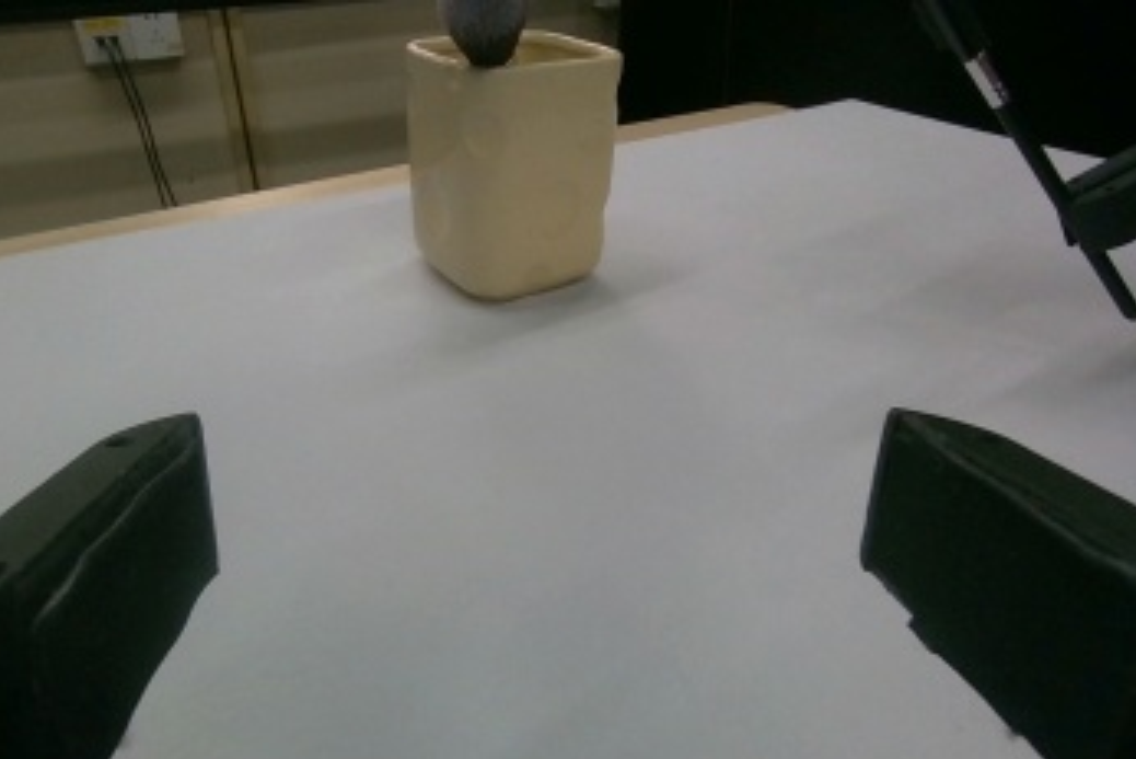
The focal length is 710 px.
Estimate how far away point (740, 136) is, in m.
0.580
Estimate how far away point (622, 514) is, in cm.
23.5
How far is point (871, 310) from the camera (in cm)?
34.5
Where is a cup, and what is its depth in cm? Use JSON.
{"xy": [517, 169], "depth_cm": 30.9}
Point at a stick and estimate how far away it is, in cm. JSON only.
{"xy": [1035, 156], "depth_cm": 25.2}
